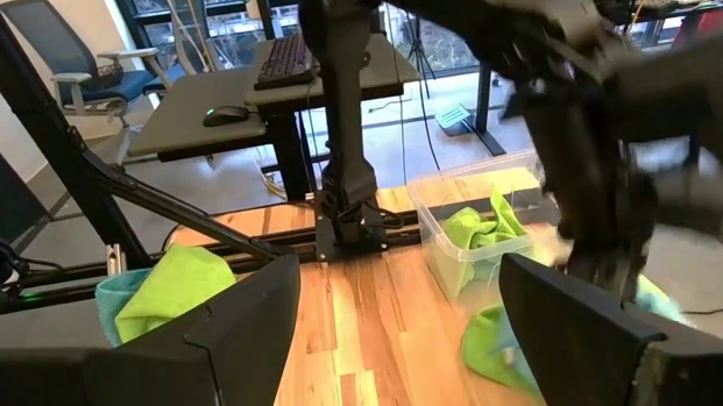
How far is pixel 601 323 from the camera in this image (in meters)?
0.07

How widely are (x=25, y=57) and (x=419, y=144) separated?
2.44 meters

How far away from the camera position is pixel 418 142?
2770 mm

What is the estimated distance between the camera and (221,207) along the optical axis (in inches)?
92.91

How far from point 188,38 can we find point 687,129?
2899 mm

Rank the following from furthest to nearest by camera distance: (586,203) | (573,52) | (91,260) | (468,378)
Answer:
(91,260) > (468,378) > (586,203) > (573,52)

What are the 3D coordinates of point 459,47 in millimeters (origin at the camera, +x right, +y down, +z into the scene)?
(898, -1431, 3436)

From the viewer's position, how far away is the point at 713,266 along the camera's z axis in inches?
62.25

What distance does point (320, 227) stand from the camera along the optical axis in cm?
70.4

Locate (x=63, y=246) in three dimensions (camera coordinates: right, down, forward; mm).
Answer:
(-1766, 256, 2245)

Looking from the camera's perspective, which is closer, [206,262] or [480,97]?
[206,262]

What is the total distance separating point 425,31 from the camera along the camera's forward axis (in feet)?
10.79

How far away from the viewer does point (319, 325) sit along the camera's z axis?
56.2 centimetres

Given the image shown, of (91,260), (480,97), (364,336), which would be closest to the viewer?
(364,336)

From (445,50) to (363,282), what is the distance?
328.2 cm

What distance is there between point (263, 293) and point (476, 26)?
10.87 inches

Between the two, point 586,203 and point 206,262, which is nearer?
point 586,203

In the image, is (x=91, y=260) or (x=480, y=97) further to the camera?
(x=480, y=97)

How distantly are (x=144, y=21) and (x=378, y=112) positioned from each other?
2217 millimetres

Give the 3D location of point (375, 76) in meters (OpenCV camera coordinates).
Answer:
(0.038, -0.341, 1.015)

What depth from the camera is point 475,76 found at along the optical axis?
11.714 ft

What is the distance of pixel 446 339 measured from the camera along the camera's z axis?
1.704 ft

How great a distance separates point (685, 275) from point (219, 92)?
2.00m
